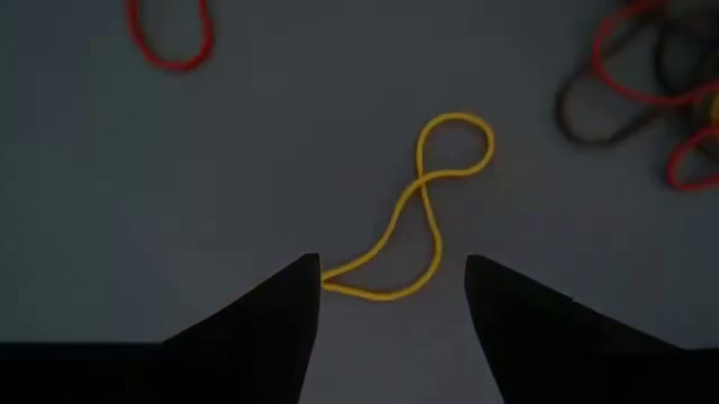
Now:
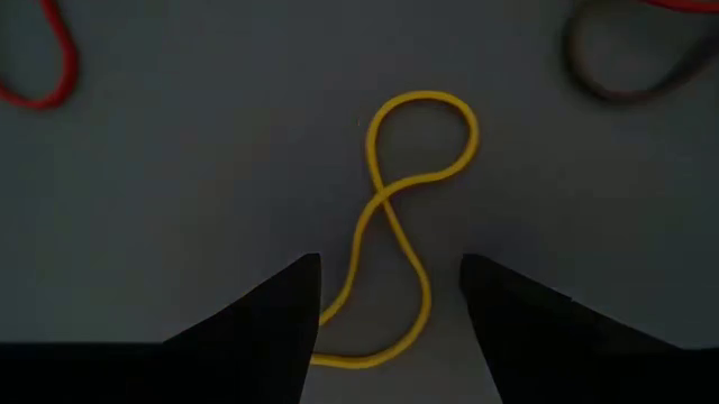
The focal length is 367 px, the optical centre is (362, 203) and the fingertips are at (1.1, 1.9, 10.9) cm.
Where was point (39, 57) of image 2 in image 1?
[182, 32]
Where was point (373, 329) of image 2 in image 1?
[395, 273]
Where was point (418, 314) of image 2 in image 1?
[429, 266]
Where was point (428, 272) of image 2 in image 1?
[442, 238]
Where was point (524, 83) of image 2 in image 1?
[528, 121]
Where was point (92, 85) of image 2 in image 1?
[218, 60]
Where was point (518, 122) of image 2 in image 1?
[520, 146]
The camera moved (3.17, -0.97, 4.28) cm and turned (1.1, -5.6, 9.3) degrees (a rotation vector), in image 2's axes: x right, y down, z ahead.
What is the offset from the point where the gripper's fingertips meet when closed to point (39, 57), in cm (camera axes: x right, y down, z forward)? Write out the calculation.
Same point in image 1: (182, 32)
Lens distortion: small
Without the rotation = (182, 32) rotated by (-1.1, 5.6, -9.3) degrees = (203, 75)
Parallax in x = 203 - 39 = 164 px
Pixels from centre = 203 - 362 = -159 px
Depth = (focal length * move right - pixels from centre * move ahead) / parallax = (367 * 3.17 - (-159) * 4.28) / 164 = (1163.39 - (-680.52)) / 164 = 1843.91 / 164 = 11.2 cm
Right of the camera = (x - centre x) * depth / focal length = (39 - 362) * 11.2 / 367 = -9.9 cm
Down from the camera = (y - centre y) * depth / focal length = (57 - 203) * 11.2 / 367 = -4.5 cm
From the fingertips = (right, down, depth) - fingertips = (-9.9, -4.5, 11.2) - (1.1, 1.9, 10.9) = (-11.0, -6.4, 0.3) cm
Between the fingers? no
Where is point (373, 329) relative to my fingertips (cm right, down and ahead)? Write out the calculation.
Same point in image 1: (395, 273)
Lens distortion: small
Without the rotation = (395, 273) rotated by (-1.1, 5.6, -9.3) degrees = (443, 272)
Parallax in x = 443 - 373 = 70 px
Pixels from centre = 443 - 362 = 81 px
Depth = (focal length * move right - pixels from centre * move ahead) / parallax = (367 * 3.17 - 81 * 4.28) / 70 = (1163.39 - 346.68) / 70 = 816.71 / 70 = 11.7 cm
Right of the camera = (x - centre x) * depth / focal length = (373 - 362) * 11.7 / 367 = 0.4 cm
Down from the camera = (y - centre y) * depth / focal length = (329 - 203) * 11.7 / 367 = 4.0 cm
From the fingertips = (right, down, depth) - fingertips = (0.4, 4.0, 11.7) - (1.1, 1.9, 10.9) = (-0.7, 2.1, 0.8) cm
Between the fingers? no
